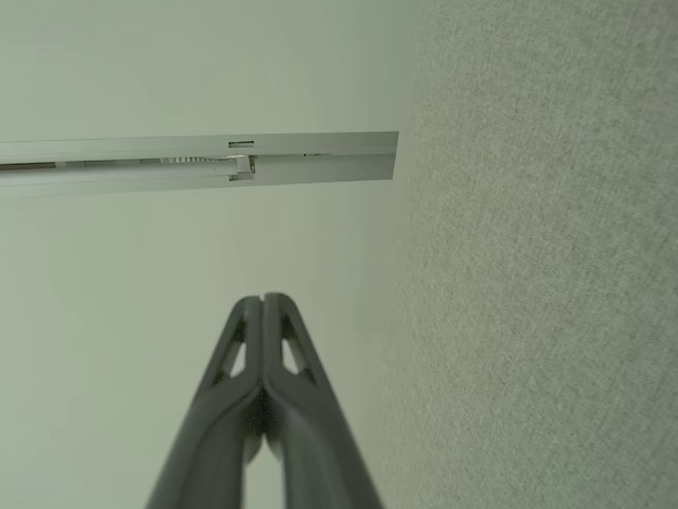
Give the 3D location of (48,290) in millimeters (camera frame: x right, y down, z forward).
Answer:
(-478, 59, 772)

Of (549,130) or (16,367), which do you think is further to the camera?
(16,367)

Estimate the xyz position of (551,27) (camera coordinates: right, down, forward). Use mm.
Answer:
(84, -91, 223)

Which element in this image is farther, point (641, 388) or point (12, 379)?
point (12, 379)

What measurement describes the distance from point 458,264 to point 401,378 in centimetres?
14.0

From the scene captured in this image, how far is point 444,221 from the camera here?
1.054ft

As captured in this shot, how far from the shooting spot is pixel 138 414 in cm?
94.8

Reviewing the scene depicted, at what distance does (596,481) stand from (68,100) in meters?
0.685

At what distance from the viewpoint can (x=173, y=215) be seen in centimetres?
75.1

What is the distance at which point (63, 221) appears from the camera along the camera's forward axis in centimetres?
71.8

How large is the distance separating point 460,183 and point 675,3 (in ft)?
0.459

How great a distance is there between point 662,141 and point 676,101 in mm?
12

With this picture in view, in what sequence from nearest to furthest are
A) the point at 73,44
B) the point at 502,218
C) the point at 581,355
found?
the point at 581,355
the point at 502,218
the point at 73,44

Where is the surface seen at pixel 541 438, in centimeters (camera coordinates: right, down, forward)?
(8.5, 7.9, 23.1)

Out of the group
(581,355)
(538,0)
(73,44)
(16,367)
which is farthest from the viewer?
(16,367)

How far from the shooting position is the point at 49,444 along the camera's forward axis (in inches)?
37.40

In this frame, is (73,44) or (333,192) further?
(333,192)

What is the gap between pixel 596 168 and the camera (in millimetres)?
199

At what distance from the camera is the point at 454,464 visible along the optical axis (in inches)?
12.25

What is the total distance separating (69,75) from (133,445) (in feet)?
2.429

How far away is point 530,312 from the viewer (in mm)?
237

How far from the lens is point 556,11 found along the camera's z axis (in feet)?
0.723

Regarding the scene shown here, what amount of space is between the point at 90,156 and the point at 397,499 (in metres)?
0.578
